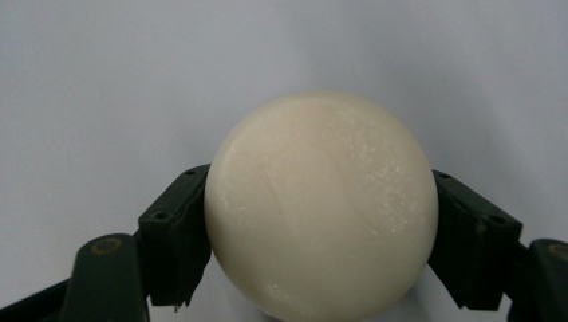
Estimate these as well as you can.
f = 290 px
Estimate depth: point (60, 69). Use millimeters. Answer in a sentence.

Relative to the camera, point (60, 69) sits at a depth of 125 millimeters.

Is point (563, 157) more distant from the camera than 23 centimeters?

no

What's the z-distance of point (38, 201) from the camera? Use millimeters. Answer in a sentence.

From the viewpoint of this photo, point (38, 201) is 122 millimeters away.

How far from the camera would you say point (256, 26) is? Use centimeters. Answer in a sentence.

The range from the camera to point (256, 26) is 12.2 centimeters.

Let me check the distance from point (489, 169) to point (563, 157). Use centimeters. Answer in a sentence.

Measured in 3D, the distance from point (489, 169) to point (563, 157) is 2.8 centimeters.

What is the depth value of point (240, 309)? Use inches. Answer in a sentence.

Point (240, 309) is at a depth of 4.8 inches.

